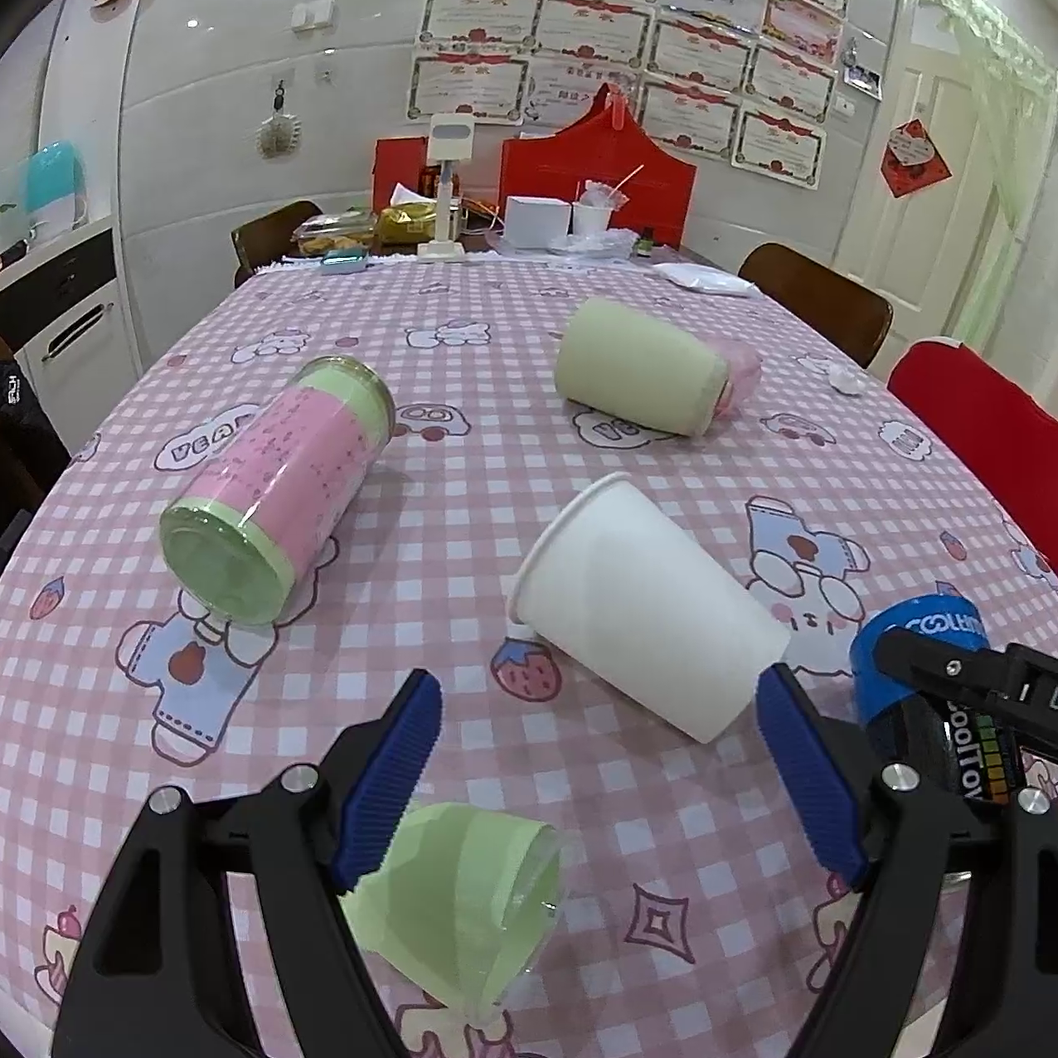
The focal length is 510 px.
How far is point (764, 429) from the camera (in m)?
0.389
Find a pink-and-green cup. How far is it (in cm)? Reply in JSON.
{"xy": [282, 484], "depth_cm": 17.1}
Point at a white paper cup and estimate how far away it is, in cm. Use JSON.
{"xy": [643, 609], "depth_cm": 16.4}
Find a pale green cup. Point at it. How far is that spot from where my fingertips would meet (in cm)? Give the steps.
Where the fingertips would meet: at (594, 672), depth ~ 13.1 cm
Pale green cup: at (634, 368), depth ~ 31.1 cm
Ahead = object depth - fingertip depth = 31.1 - 13.1 = 18.0 cm
Right of the fingertips ~ 2.5 cm
Down from the fingertips ~ -14.3 cm
Straight-line distance = sqrt(ahead**2 + right**2 + down**2) = sqrt(18.0**2 + 2.5**2 + (-14.3)**2) = 23.1 cm
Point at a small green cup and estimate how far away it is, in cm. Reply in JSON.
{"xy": [468, 890], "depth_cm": 8.7}
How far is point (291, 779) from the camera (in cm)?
7.0
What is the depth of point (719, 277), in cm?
70.7
